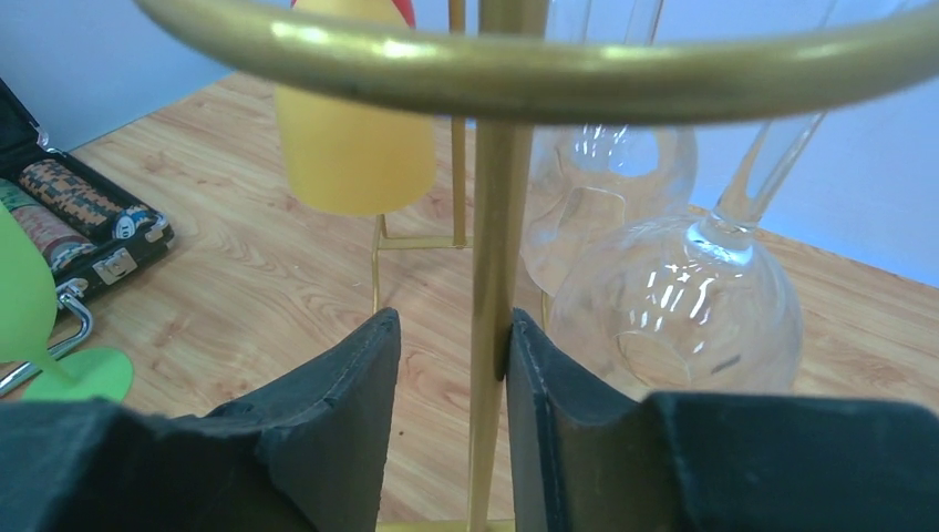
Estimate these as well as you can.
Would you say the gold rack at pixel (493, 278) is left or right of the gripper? right
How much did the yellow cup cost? Can't tell from the photo.
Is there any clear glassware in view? Yes, there is.
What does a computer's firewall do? It filters network traffic to block unwanted connections.
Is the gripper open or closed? It is nearly closed, with its fingers around a gold-colored metal bar.
